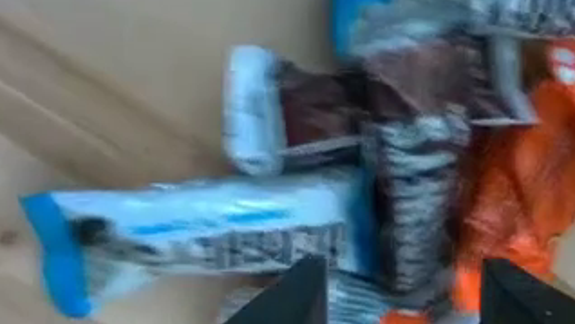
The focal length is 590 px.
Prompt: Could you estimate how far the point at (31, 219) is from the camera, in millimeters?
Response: about 148 millimeters

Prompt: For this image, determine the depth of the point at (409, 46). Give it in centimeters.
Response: about 13 centimeters

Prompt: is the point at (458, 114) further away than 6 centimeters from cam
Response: yes

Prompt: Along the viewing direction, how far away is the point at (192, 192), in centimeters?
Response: about 15 centimeters

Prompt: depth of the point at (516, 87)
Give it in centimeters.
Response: about 15 centimeters

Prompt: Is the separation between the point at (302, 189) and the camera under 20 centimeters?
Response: yes

